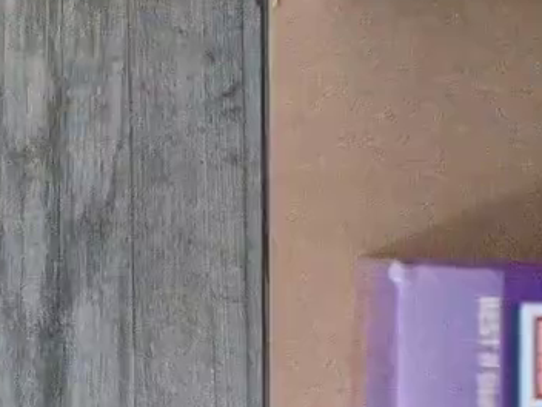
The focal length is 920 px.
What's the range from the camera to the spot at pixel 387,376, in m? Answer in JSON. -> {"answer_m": 0.115}
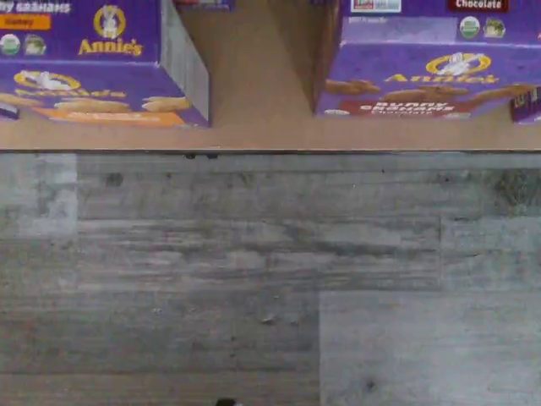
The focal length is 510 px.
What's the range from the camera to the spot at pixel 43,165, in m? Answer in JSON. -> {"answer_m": 0.528}
